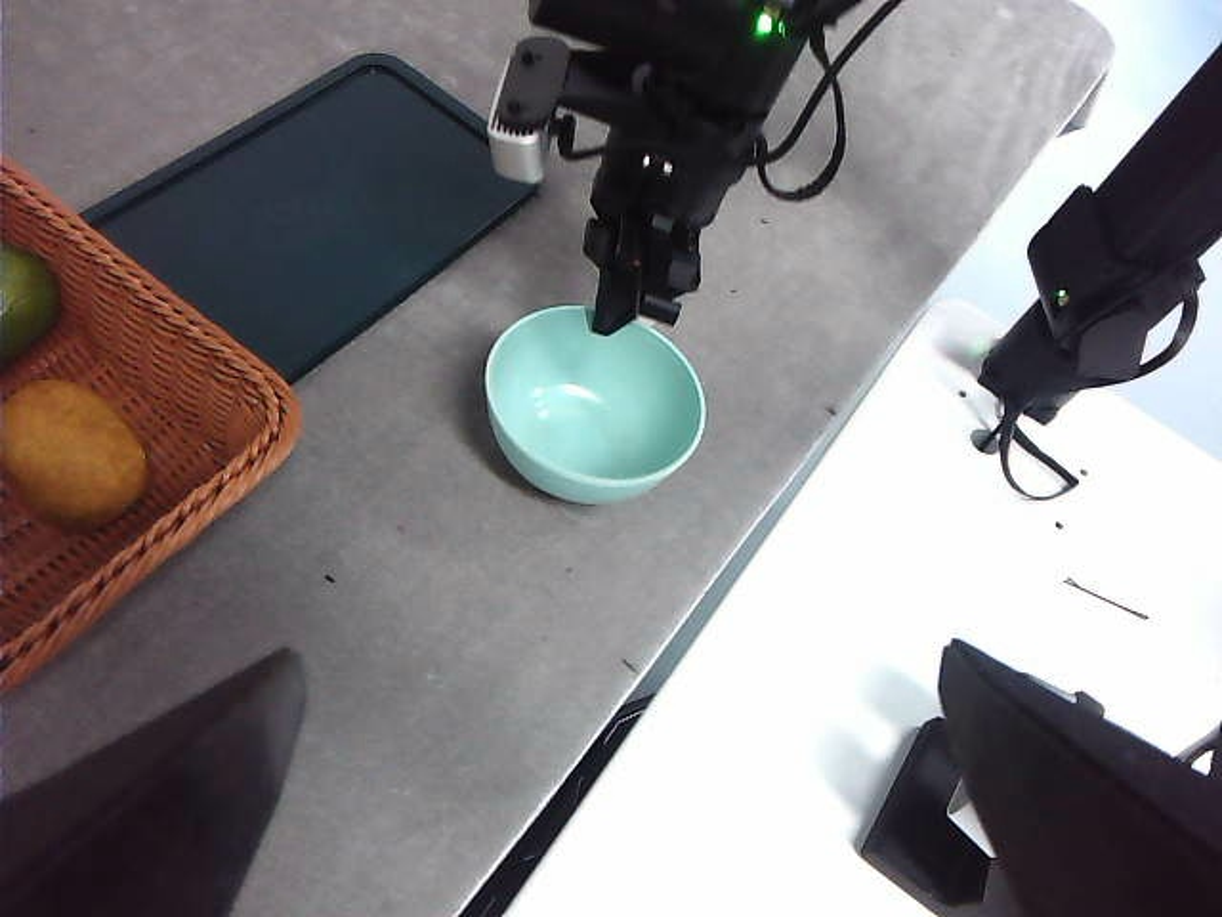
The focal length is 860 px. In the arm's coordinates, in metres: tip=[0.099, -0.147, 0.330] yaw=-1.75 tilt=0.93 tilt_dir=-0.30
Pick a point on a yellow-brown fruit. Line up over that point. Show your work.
Yellow-brown fruit: at (67, 447)
Spot straight below the gripper: (515, 901)
Error right in the image ≈ -0.212 m
Error up in the image ≈ 0.170 m
Image right, in the arm's axes = (cos(yaw), sin(yaw)) = (cos(-1.75), sin(-1.75)) = (-0.178, -0.984)
Image up, in the arm's axes = (-sin(yaw), cos(yaw)) = (0.984, -0.178)
Move = error right × image right + error up × image up = -0.212 × (-0.178, -0.984) + 0.170 × (0.984, -0.178) = (0.205, 0.178) m
Target = tip + move = (0.099, -0.147) + (0.205, 0.178) = (0.304, 0.031) m
Distance to move = √(0.205² + 0.178²) = 0.271 m
Lined up before moving (within 0.02 m)? 0.271 ≥ 0.02, so no
